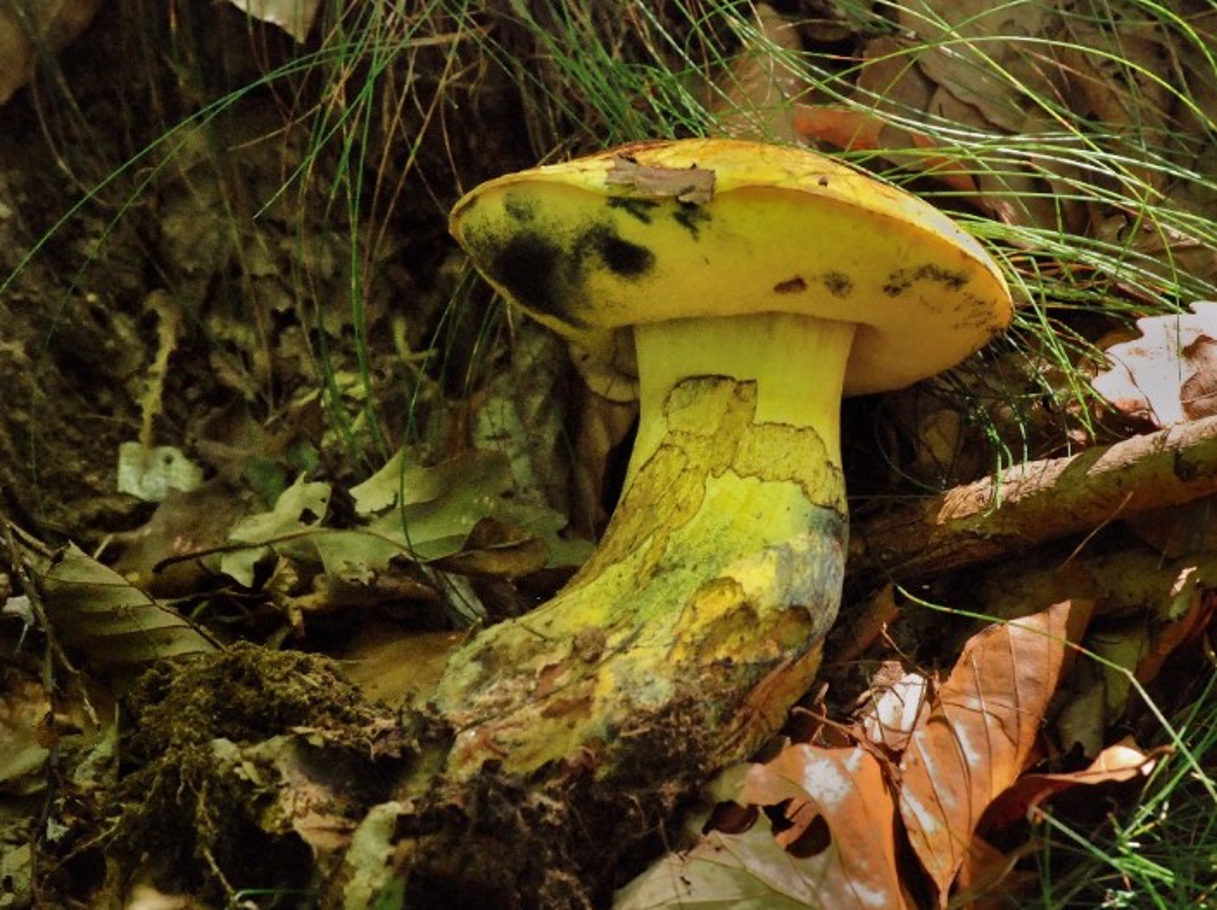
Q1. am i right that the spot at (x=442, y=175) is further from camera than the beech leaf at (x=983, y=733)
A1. yes

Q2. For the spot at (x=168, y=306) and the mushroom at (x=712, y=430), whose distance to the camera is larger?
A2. the spot at (x=168, y=306)

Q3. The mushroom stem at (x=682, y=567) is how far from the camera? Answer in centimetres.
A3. 33.7 cm

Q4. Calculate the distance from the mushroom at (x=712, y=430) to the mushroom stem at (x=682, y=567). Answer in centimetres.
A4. 3.7 cm

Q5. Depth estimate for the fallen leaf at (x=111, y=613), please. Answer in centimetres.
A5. 35.6 cm

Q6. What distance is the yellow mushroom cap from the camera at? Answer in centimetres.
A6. 33.2 cm

